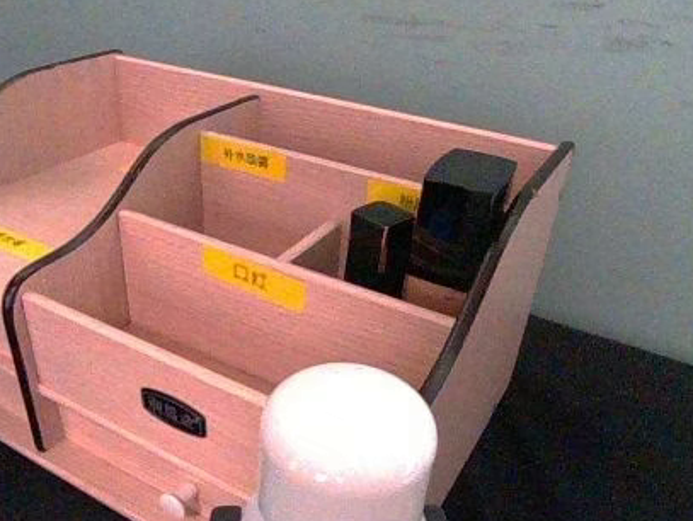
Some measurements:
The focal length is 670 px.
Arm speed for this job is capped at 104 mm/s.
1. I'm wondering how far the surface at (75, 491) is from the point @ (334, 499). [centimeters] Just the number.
21.8
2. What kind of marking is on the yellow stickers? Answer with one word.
Writing
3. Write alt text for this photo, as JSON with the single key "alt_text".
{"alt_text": "Pinkish desktop organizer with dark edges and yellow labels, seen from above behind a white rounded object"}
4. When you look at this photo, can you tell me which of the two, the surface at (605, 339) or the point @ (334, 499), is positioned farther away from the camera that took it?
surface at (605, 339)
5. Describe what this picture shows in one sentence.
A pinkish wooden organizer with labelled compartments stands on a dark surface, with two dark-topped items in one compartment and a rounded white object in front.
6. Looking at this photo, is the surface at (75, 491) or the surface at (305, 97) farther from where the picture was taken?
surface at (305, 97)
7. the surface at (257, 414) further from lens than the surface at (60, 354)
no
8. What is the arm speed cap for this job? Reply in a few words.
104 mm/s
